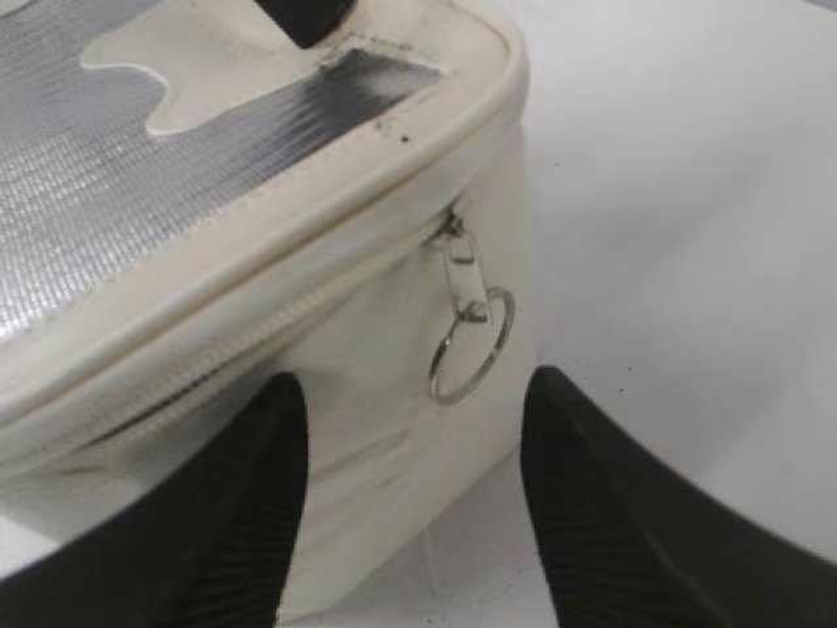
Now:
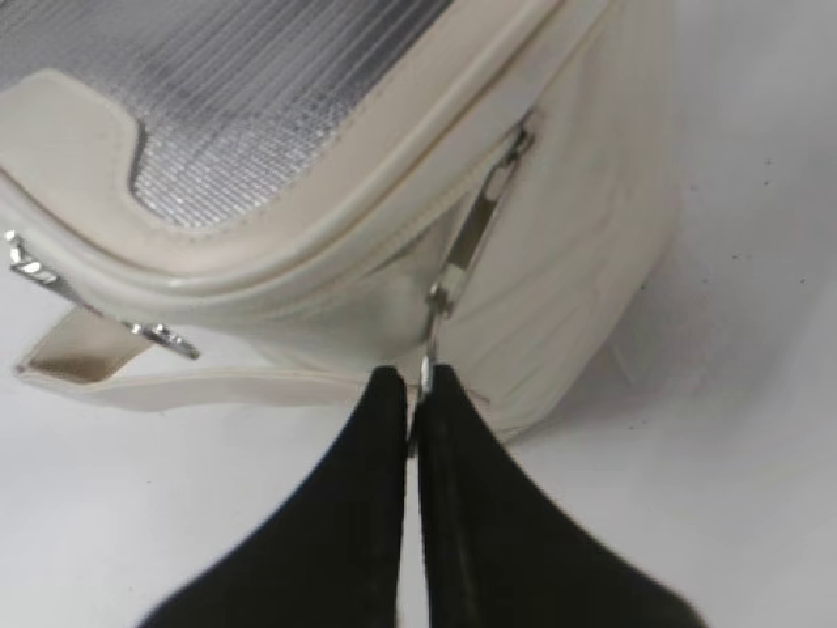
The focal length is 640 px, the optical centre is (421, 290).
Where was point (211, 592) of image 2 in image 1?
on the gripper
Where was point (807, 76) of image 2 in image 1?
[706, 304]
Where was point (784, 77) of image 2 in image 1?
[684, 300]
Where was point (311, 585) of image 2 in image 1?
on the gripper
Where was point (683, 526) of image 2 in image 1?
out of view
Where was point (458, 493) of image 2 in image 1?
on the gripper
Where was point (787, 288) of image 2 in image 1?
hidden
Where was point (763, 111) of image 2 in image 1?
[658, 328]
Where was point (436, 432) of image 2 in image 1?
on the gripper
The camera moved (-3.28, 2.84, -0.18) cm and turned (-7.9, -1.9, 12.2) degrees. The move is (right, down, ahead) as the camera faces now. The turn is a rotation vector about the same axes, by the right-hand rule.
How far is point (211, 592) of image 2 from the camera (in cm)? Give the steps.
In image 1: it moves with the camera, so can't triangulate
Depth ≈ 6.0 cm
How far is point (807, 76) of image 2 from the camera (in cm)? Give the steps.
In image 1: (706, 304)
Lens distortion: small
Corrected for the turn = (706, 304) rotated by (7.9, 1.9, -12.2) degrees = (723, 151)
Parallax in x = 723 - 807 = -84 px
Pixels from centre = 723 - 421 = 302 px
Depth = (focal length · move right - pixels from centre · move ahead) / parallax = (640 · (-3.28) - 302 · (-0.18)) / (-84) = (-2099.2 - (-54.36)) / (-84) = -2044.84 / (-84) = 24.3 cm
